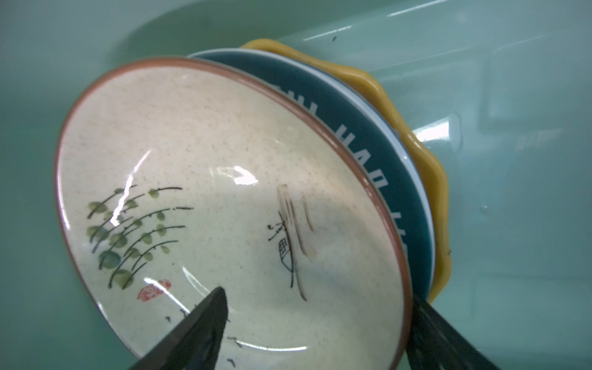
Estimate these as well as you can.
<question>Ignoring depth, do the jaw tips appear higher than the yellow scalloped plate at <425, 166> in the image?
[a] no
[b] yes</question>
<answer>[a]</answer>
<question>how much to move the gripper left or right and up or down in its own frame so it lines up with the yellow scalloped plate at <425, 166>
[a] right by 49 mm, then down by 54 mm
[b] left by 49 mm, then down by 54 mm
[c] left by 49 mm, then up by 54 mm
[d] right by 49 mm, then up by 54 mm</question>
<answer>[d]</answer>
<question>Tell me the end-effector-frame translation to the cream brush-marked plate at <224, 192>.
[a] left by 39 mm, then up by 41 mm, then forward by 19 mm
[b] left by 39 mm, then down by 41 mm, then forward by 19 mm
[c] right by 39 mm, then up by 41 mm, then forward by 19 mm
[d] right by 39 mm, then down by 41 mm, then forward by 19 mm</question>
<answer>[a]</answer>
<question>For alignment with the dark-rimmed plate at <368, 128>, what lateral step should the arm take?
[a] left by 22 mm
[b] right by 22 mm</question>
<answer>[b]</answer>
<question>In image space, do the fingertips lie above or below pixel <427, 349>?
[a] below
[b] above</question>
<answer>[b]</answer>
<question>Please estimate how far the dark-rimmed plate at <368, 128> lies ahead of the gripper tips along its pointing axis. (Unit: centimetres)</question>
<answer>1.5 cm.</answer>
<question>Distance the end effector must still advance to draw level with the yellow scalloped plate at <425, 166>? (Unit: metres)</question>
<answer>0.019 m.</answer>
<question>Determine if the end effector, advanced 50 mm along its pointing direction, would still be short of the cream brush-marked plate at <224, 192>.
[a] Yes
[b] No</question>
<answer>[b]</answer>
